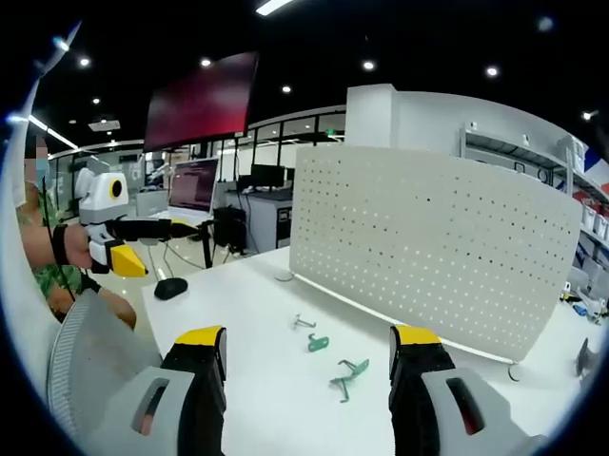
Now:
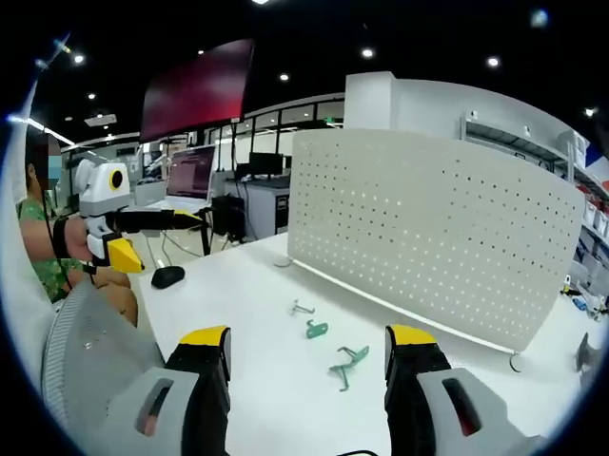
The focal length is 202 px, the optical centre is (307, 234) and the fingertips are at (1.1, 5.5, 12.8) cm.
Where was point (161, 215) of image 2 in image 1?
[159, 223]
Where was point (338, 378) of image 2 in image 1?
[339, 390]
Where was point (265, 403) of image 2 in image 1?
[267, 413]
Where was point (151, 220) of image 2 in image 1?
[149, 229]
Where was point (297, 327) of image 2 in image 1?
[298, 341]
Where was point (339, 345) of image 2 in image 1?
[339, 358]
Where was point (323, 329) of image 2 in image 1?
[324, 342]
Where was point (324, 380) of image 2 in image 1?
[324, 392]
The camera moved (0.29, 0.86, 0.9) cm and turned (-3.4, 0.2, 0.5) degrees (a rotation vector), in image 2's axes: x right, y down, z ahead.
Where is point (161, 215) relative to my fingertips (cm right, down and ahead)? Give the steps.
Same point in image 1: (159, 223)
Lens distortion: too large to triangulate
Depth: about 23.0 cm
Right of the camera: about -20.8 cm
Down from the camera: about -2.8 cm
Offset = (right, down, depth) - fingertips = (-20.8, -2.8, 23.0) - (1.1, 5.5, 12.8) = (-21.9, -8.3, 10.2) cm
Between the fingers? no
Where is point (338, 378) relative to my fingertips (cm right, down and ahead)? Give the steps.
Same point in image 1: (339, 390)
Lens distortion: too large to triangulate
Depth: about 24.3 cm
Right of the camera: about 4.6 cm
Down from the camera: about 21.6 cm
Offset = (right, down, depth) - fingertips = (4.6, 21.6, 24.3) - (1.1, 5.5, 12.8) = (3.5, 16.1, 11.5) cm
Between the fingers? no
